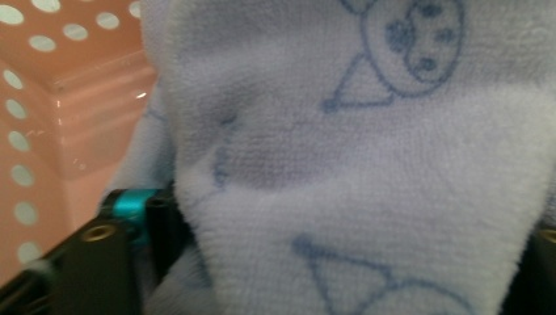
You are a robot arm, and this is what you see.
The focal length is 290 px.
> Does the spot at pixel <299, 40> sit beyond the 12 cm mark from the camera? Return JSON.
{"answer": false}
> How far is the spot at pixel <277, 99> from where the picture was taken? I need it in centimeters. Roughly is fine. Return JSON.
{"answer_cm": 7}
> Checking: how far is the spot at pixel <277, 99> from the spot at pixel <483, 95>? I need it in centimeters. Roughly is fine. Return JSON.
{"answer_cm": 5}
> What's the distance from my viewpoint to the spot at pixel <483, 95>? I need it in centimeters. Roughly is fine. Return JSON.
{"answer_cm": 6}
> camera to the spot at pixel <495, 152> distance pls
I need it in centimeters. Roughly is fine. Return JSON.
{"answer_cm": 6}
> Is the camera more than 3 cm away from the spot at pixel <337, 93>? Return JSON.
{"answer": true}
